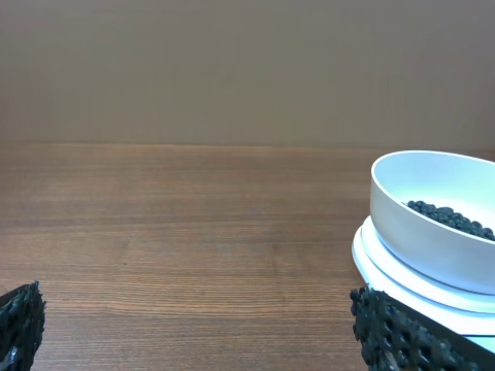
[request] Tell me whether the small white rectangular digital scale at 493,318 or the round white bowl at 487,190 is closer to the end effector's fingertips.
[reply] The small white rectangular digital scale.
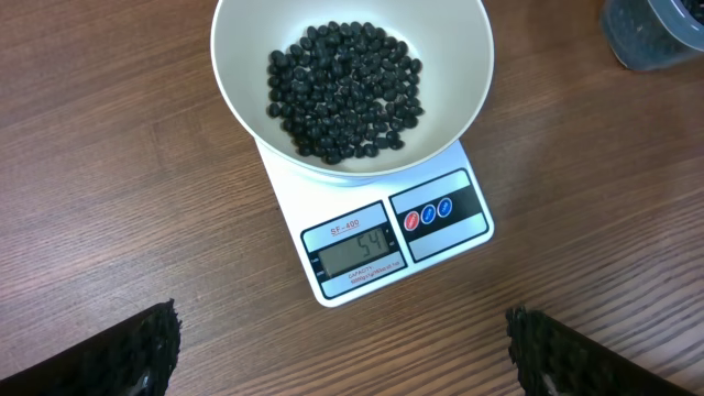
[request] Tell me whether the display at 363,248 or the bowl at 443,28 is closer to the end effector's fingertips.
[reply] The display.
